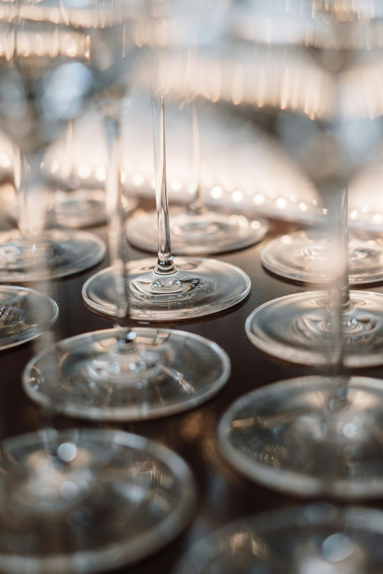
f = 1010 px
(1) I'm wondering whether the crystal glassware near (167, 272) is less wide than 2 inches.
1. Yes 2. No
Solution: 2. No
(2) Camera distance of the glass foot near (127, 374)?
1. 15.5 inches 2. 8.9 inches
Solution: 1. 15.5 inches
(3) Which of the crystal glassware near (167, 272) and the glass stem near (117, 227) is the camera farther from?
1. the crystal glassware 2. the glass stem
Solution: 1. the crystal glassware
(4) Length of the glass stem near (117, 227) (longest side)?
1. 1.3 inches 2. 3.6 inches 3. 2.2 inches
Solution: 2. 3.6 inches
